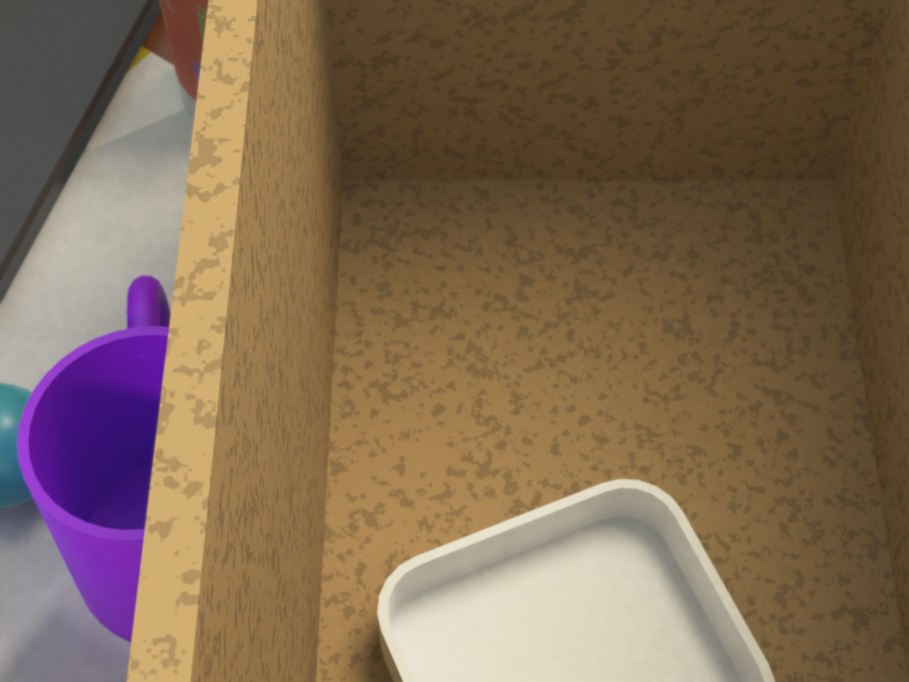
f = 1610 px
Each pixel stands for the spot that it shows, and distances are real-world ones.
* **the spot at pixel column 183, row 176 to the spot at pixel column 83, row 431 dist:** 14 cm
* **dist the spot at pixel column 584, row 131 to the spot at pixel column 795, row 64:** 8 cm
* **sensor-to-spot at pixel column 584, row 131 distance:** 57 cm
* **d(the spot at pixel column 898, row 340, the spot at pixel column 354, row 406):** 18 cm
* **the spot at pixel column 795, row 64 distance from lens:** 54 cm
